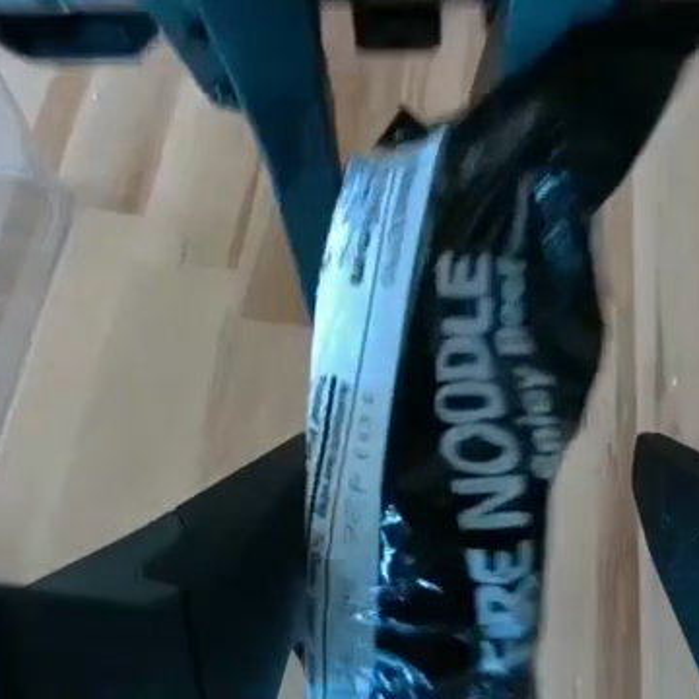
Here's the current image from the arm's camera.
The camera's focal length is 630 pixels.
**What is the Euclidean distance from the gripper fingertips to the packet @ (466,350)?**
I'd put it at 0.039 m.

